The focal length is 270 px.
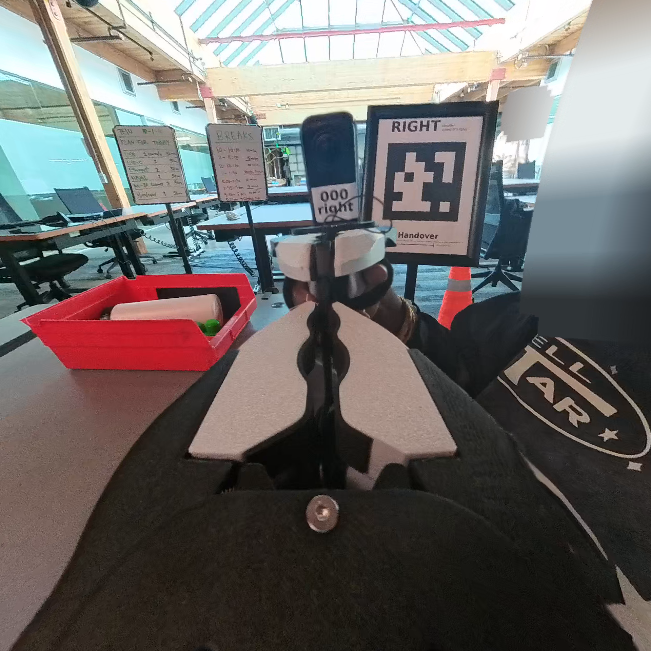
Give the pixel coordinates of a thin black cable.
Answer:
(350,225)

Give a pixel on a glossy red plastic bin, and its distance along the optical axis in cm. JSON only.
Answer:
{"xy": [134, 347], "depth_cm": 42.8}

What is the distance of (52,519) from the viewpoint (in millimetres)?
258

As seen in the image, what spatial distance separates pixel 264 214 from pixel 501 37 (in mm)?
6046

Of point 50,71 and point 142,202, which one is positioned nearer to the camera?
point 142,202

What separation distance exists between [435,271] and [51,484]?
323.2cm

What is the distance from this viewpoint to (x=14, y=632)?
0.631 feet

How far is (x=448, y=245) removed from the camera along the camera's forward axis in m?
0.56

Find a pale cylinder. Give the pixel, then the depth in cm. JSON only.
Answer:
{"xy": [165, 311], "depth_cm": 51.4}

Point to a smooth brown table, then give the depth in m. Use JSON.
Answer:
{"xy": [70, 440], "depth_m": 0.340}

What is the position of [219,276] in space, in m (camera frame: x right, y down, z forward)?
(-0.223, -0.104, 0.577)

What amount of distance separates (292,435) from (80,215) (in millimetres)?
3261

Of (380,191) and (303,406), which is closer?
(303,406)

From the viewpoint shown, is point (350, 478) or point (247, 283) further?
point (247, 283)

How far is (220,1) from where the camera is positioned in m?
4.91

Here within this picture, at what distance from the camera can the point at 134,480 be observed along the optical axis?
0.06 m

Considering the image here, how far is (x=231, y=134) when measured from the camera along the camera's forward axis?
4.135 ft

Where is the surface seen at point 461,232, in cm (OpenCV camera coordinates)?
(27.6, -18.8, 55.5)

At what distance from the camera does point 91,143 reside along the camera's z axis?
3612mm

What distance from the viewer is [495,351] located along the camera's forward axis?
1.016 ft

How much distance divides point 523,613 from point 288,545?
35 millimetres
